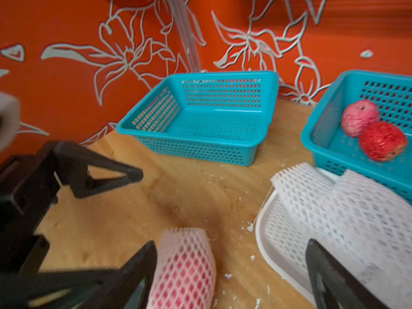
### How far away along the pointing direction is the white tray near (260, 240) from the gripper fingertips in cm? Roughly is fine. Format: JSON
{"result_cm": 9}

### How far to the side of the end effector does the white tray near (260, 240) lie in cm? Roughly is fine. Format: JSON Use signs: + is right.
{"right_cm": 4}

